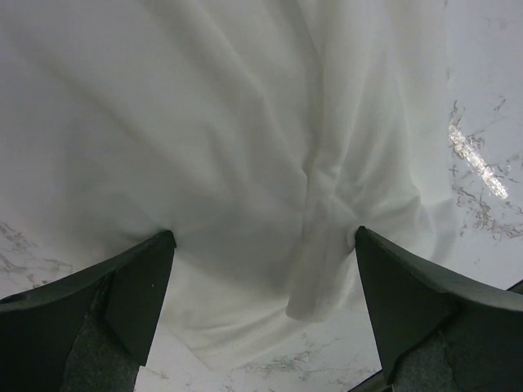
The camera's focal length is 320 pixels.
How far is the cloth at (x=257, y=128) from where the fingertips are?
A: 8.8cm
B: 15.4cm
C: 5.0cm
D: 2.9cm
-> C
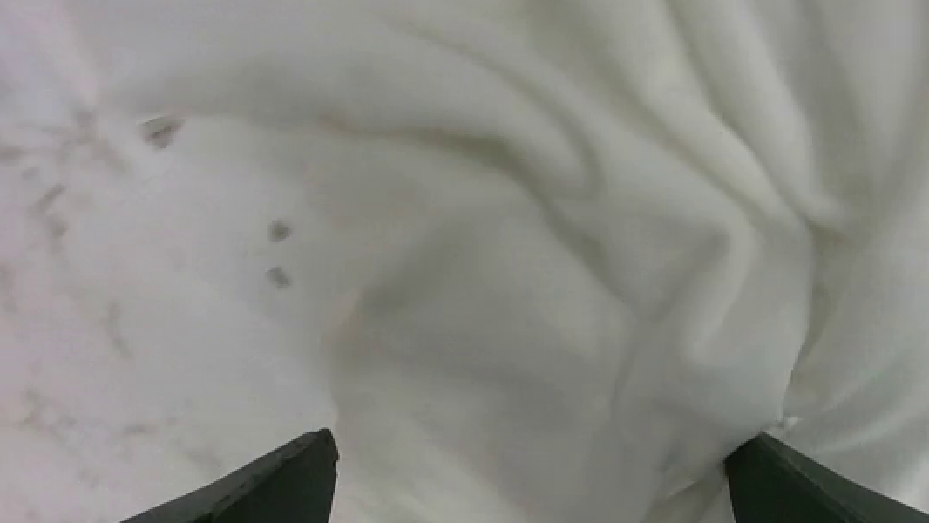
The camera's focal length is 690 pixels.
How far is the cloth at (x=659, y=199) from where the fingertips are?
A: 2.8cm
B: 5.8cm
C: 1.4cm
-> B
